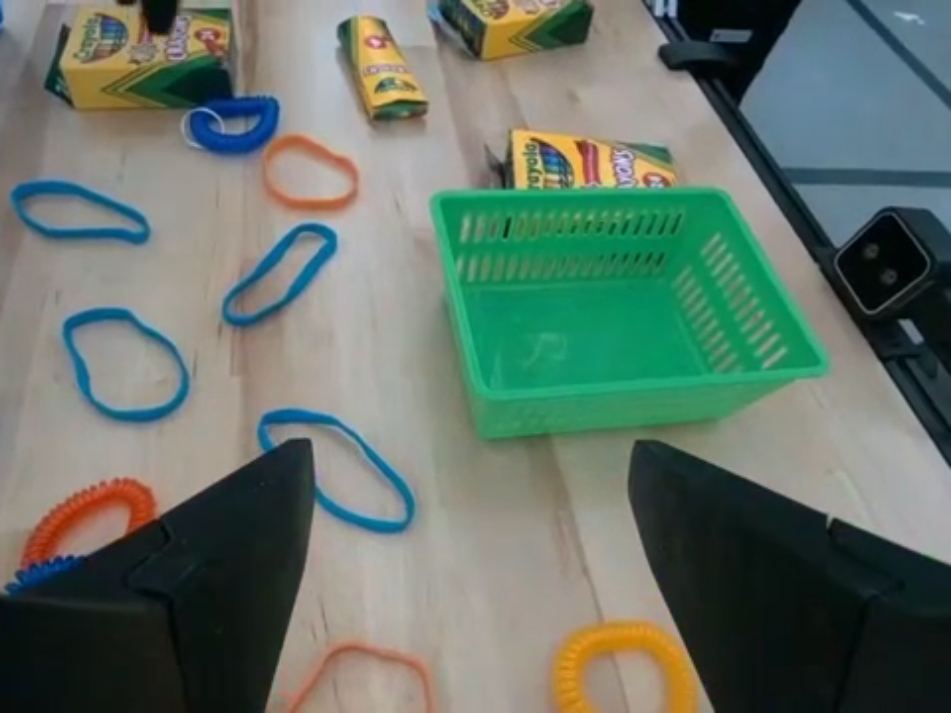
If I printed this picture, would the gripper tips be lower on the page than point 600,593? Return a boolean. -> False.
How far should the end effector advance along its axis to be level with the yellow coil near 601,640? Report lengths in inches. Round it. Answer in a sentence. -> Only counting the approach direction, the yellow coil near 601,640 is forward of the fingertip plane by 4 inches.
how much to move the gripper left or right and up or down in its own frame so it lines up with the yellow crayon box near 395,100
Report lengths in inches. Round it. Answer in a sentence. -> Aligning the claw with the yellow crayon box near 395,100 in the gripper's frame takes 1 inch left and 3 inches up.
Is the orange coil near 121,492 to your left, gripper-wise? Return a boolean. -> true
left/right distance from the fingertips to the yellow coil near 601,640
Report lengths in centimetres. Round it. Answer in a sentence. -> Seen from the wrist camera, the yellow coil near 601,640 is offset from the fingertips by 6 centimetres right.
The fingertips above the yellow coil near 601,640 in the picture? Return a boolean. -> True.
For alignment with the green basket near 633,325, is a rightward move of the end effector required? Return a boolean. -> true
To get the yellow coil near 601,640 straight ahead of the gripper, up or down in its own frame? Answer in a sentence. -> In the tool frame, the vertical direction toward the yellow coil near 601,640 is down.
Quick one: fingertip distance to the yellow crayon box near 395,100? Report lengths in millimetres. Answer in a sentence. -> The Euclidean distance from the gripper fingertips to the yellow crayon box near 395,100 is 351 millimetres.
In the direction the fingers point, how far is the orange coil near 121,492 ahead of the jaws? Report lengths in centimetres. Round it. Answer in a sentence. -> In the pointing direction, the distance still to close between the jaws and the orange coil near 121,492 is 12 centimetres.
